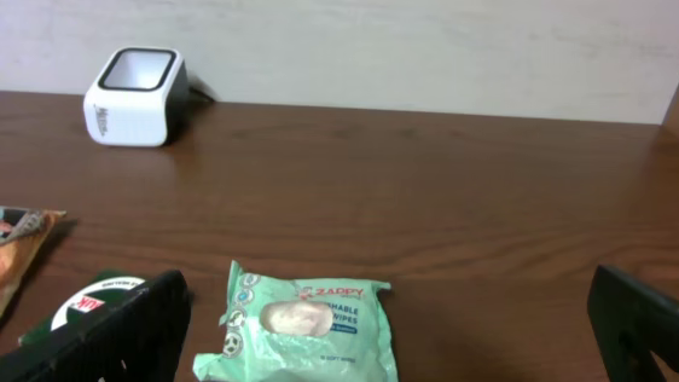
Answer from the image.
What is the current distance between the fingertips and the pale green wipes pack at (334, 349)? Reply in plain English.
It's 15.5 cm.
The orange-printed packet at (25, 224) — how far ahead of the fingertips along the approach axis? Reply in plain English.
17.1 cm forward.
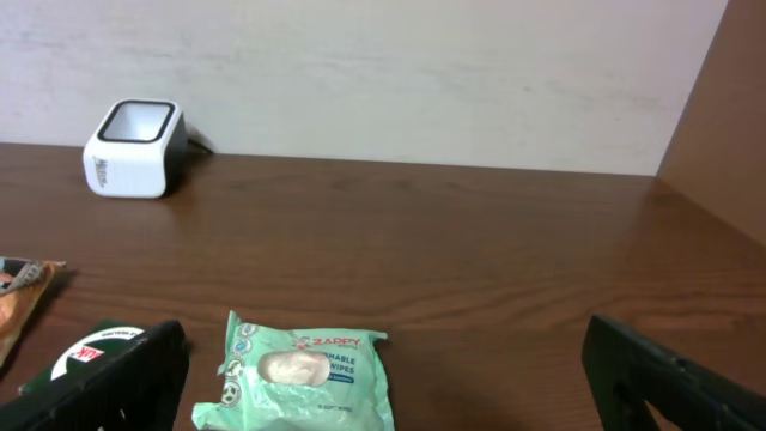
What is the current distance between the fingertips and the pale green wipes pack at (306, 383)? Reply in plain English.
It's 15.9 cm.
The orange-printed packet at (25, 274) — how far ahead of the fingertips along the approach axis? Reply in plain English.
17.1 cm forward.
